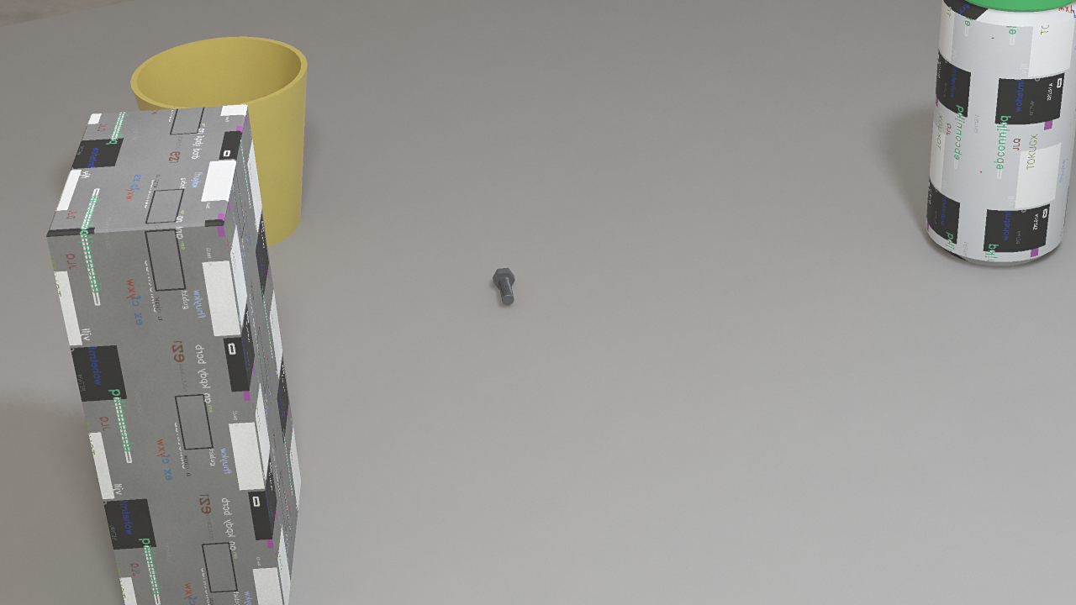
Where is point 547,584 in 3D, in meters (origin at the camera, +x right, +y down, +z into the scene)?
(0.004, 0.110, 0.721)

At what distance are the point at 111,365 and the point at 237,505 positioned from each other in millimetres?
73

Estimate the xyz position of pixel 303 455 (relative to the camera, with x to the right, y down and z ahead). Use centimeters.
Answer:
(-10.1, 6.6, 80.1)

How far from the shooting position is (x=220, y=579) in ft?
2.273

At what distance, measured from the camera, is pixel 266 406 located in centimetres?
69.0

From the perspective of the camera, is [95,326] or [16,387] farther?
[16,387]

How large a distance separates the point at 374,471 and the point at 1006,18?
35.0cm

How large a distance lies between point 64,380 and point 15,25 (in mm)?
448

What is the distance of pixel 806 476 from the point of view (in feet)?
2.533

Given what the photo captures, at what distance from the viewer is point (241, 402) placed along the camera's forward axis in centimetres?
65.1

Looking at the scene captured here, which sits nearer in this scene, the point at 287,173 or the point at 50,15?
the point at 287,173

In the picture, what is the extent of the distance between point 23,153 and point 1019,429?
0.589 metres

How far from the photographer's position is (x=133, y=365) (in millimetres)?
641

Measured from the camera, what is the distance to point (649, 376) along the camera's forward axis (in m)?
0.841

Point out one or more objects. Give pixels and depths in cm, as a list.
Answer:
- bolt [504,284]: 90.2 cm

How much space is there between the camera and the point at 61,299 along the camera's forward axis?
0.626 m

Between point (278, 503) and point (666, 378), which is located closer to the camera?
point (278, 503)

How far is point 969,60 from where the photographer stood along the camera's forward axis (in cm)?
85.6
